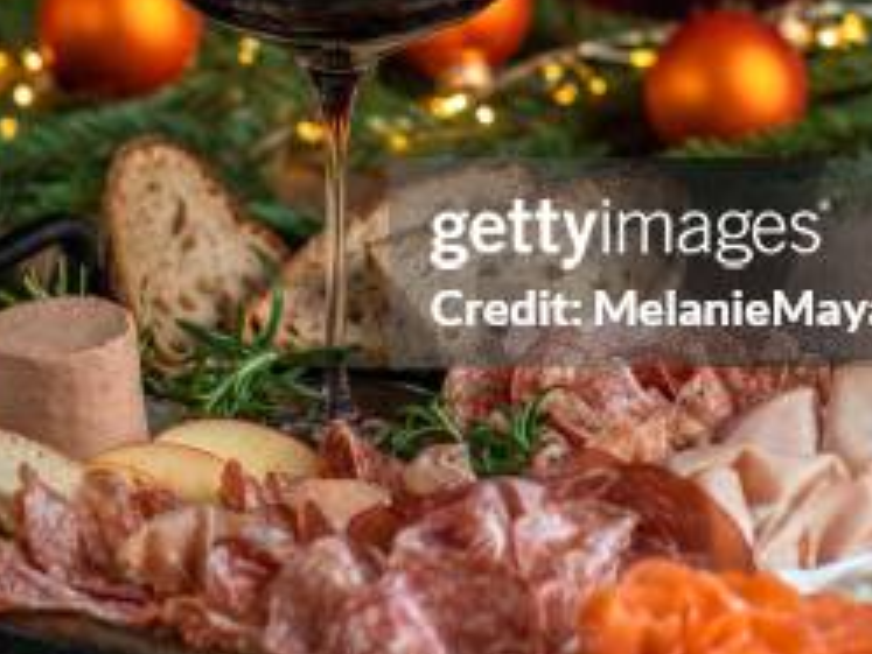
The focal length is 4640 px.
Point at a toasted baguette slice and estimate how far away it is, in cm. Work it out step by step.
Location: (180, 246)
Endpoints: (141, 138), (211, 327)
Apparent size = sqrt((211 - 141)**2 + (327 - 138)**2) = 202 px
Real size ~ 6.4 cm
Distance = focal length * real size / apparent size = 4640 * 6.4 / 202 = 147.0 cm
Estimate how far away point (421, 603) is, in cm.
119.0
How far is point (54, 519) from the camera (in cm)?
123.5
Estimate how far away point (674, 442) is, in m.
1.313
